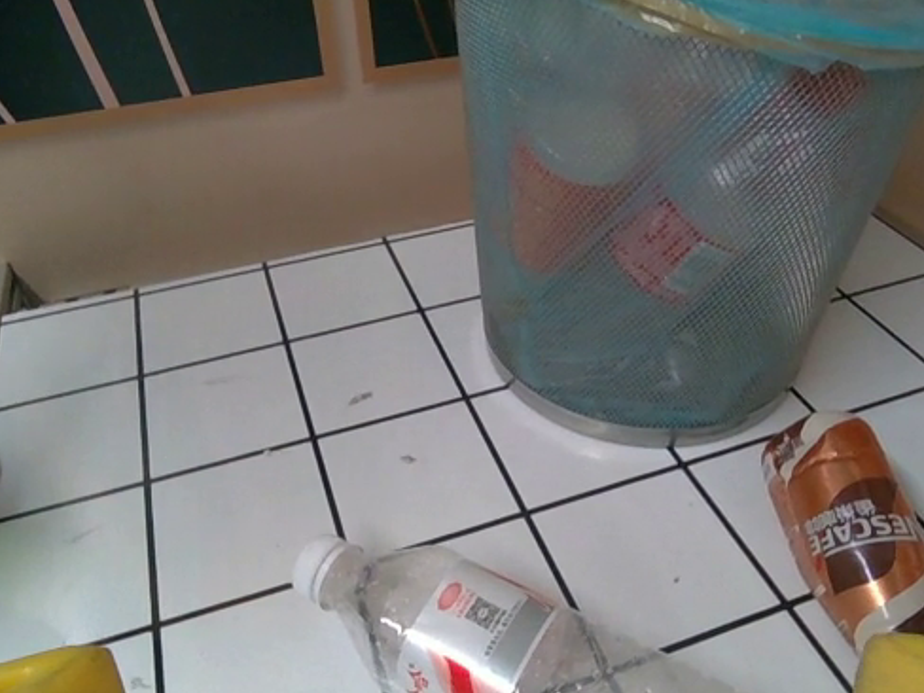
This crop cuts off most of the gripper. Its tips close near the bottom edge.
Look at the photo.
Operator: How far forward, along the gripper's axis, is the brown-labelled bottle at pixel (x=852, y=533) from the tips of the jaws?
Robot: 210 mm.
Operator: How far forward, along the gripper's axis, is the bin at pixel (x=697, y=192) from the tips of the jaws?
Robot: 258 mm.
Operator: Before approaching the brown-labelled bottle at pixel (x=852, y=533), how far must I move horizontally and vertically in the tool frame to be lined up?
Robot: Right: 172 mm, down: 131 mm.
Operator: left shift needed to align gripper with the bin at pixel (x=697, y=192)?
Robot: No.
